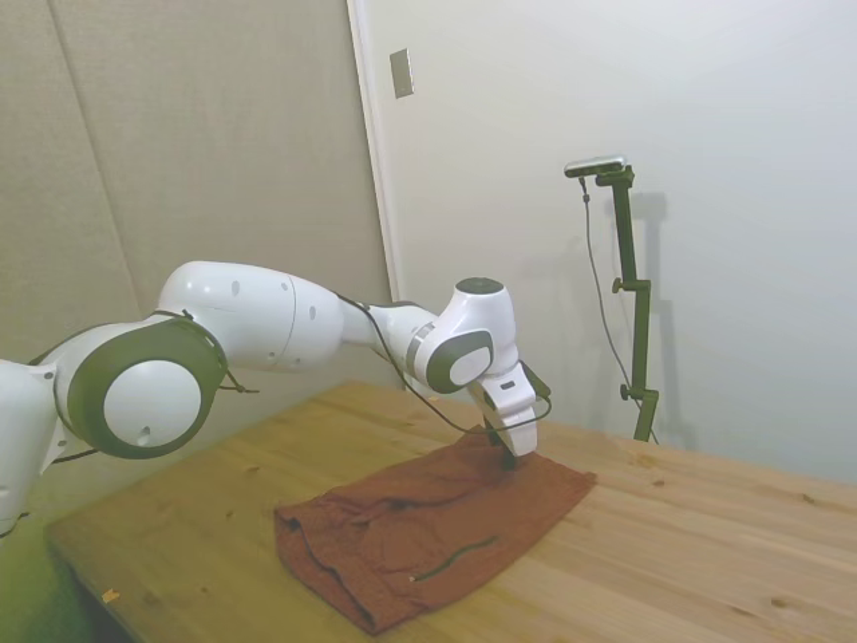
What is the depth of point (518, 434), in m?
0.762
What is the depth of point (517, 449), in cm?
77.1
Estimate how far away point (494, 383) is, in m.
0.773
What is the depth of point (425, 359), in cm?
69.5
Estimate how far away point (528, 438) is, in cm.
77.0
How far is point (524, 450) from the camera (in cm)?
77.6
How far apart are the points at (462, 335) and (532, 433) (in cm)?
19.2
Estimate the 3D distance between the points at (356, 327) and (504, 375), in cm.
22.9
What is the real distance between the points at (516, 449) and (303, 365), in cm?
37.0
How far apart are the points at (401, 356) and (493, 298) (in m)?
0.152
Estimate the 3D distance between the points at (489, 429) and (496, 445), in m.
0.038
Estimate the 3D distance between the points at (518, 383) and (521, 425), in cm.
6.0
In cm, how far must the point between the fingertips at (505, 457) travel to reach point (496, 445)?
2.6
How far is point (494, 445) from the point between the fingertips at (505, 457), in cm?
2.8
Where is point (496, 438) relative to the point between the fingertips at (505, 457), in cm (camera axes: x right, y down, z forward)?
-1.6, -3.1, 0.5
